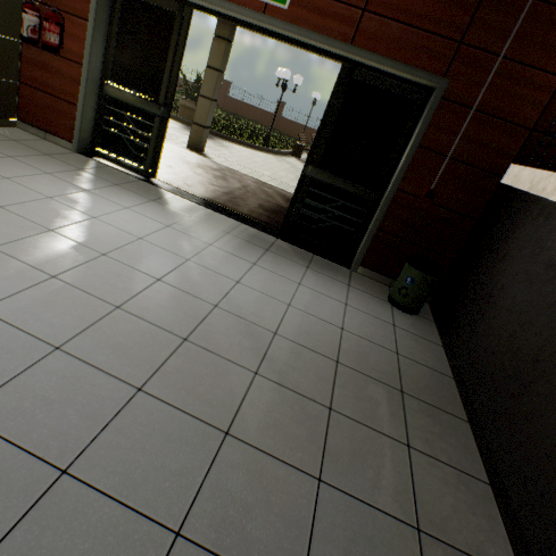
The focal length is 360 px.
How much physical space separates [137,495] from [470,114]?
4.15 metres

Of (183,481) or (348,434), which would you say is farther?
(348,434)

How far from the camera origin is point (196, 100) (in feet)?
48.6

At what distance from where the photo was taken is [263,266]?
3730 millimetres

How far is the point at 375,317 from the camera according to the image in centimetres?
360

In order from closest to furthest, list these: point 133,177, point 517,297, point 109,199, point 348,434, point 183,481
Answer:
1. point 183,481
2. point 348,434
3. point 517,297
4. point 109,199
5. point 133,177

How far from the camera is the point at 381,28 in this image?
3540 mm

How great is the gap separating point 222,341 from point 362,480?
114cm

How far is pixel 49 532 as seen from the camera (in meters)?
1.28

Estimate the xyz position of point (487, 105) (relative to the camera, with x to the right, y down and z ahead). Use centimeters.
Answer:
(210, -175, 358)

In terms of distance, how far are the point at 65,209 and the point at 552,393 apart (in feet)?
12.9

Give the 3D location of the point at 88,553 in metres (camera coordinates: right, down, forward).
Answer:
(-0.64, 0.92, 1.27)

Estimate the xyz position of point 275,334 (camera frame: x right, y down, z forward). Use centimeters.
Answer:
(-2, 42, 276)

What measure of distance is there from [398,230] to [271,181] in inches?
267

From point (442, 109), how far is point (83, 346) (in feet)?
12.7

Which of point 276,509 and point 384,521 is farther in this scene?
point 384,521

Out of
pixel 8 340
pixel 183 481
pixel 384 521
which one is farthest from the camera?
pixel 8 340

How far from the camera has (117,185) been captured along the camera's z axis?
169 inches

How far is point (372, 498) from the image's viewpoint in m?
1.85

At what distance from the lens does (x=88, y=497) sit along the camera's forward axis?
4.63 feet

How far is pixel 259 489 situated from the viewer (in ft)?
5.51

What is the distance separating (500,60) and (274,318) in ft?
10.8
